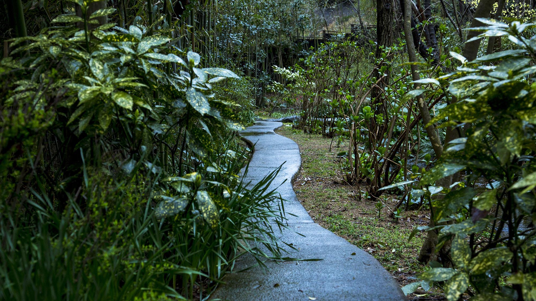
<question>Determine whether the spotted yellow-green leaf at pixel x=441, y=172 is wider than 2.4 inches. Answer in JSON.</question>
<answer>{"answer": false}</answer>
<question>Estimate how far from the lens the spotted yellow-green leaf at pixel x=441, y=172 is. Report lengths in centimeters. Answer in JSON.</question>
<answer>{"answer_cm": 145.9}</answer>
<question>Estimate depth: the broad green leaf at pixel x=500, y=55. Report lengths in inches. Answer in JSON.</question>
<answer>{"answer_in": 56.4}</answer>
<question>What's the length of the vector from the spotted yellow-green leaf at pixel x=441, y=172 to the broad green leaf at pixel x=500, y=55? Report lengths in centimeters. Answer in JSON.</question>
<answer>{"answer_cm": 34.3}</answer>
